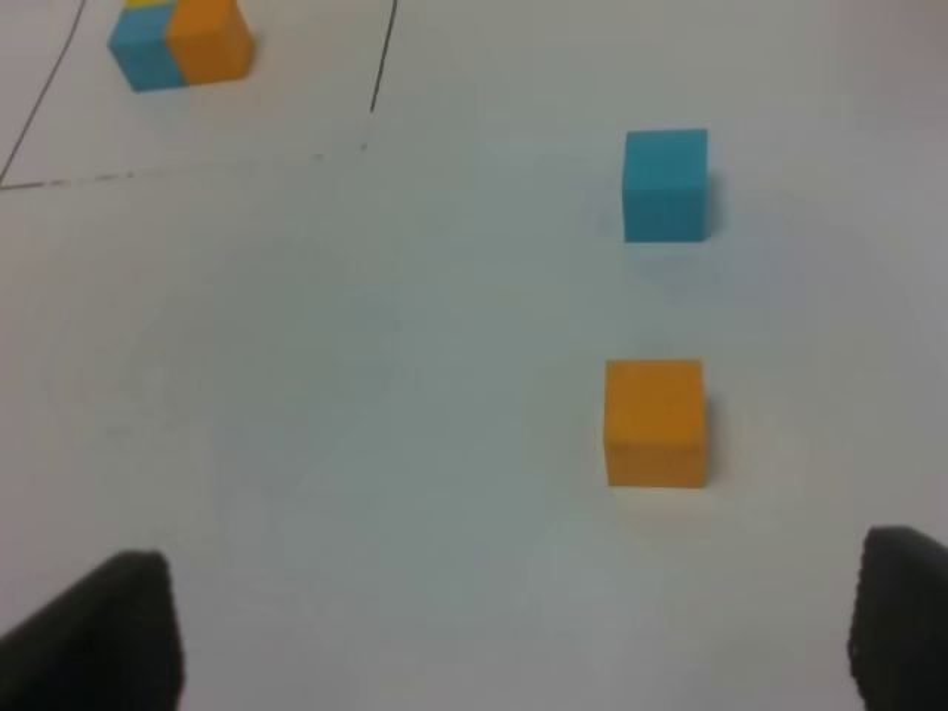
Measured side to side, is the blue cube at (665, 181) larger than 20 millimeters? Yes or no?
Yes

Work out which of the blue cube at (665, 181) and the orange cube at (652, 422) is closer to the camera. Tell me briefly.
Closer: the orange cube

